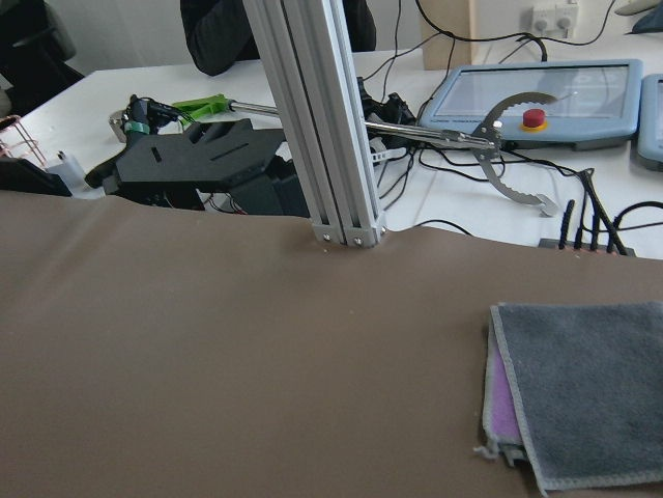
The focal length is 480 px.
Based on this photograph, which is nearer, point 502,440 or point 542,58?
point 502,440

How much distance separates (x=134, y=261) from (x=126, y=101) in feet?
2.735

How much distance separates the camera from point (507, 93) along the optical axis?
0.764 m

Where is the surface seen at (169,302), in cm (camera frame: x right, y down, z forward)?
(-16.1, 5.4, 47.2)

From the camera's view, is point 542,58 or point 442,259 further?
point 542,58

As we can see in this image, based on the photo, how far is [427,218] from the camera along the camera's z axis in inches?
24.90

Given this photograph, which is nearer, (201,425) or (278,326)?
(201,425)

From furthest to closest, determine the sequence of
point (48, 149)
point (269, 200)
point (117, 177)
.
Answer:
1. point (48, 149)
2. point (117, 177)
3. point (269, 200)

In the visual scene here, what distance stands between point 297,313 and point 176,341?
0.371 ft

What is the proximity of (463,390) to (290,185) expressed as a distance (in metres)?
0.353

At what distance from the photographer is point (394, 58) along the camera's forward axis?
1.038m

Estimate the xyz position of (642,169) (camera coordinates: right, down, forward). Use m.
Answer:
(0.391, -0.098, 0.603)

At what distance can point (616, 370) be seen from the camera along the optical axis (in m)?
0.312

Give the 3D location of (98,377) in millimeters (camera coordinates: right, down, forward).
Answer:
(-207, 114, 423)

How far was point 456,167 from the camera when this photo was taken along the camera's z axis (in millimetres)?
700

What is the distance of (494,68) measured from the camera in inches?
32.84

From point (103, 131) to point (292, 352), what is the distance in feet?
3.051

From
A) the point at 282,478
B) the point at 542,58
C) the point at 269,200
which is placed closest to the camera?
the point at 282,478

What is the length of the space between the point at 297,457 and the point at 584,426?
185 millimetres

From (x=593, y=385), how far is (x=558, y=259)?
0.401 ft

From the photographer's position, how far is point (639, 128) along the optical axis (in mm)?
626

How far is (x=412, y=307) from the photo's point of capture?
1.307 feet

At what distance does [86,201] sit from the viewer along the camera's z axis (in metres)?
0.658
